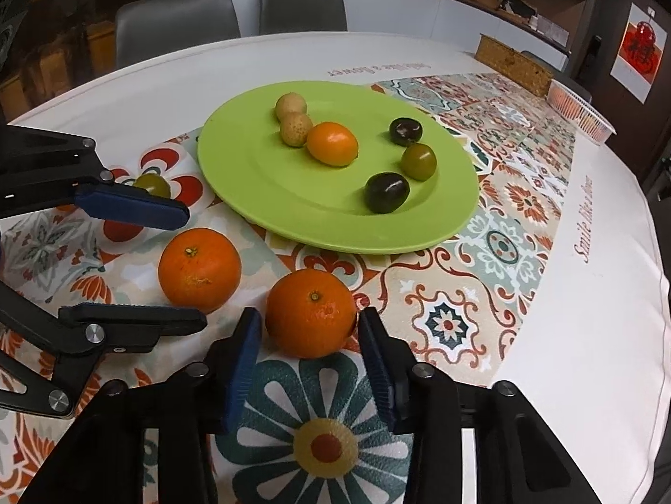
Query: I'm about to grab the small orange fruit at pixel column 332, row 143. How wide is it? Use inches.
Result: Approximately 1.5 inches.
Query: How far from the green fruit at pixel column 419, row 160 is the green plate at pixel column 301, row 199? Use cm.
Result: Straight line: 9.4 centimetres.
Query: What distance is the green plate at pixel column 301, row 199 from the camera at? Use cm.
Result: Maybe 18.5 centimetres.
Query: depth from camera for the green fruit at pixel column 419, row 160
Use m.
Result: It's about 0.201 metres away.
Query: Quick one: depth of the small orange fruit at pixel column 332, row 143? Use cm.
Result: It's roughly 19.6 centimetres from the lens.
